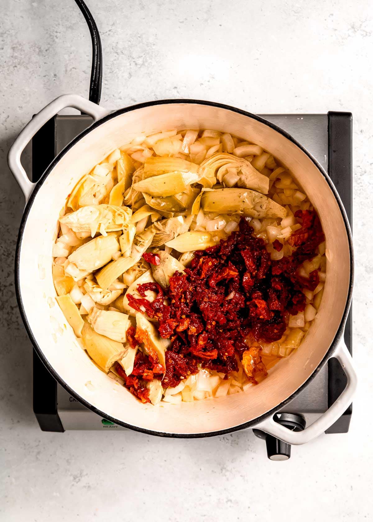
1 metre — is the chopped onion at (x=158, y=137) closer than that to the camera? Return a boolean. true
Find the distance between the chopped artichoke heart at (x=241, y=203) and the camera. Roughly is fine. 0.59 metres
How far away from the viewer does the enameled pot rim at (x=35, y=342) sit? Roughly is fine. 0.54 metres
